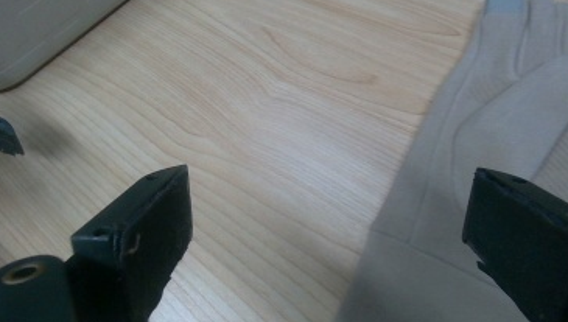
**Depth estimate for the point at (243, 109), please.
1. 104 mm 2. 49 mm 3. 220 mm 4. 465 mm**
3

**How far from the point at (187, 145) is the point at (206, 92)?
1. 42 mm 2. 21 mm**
1

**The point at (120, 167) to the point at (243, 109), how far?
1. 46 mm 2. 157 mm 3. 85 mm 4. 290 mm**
3

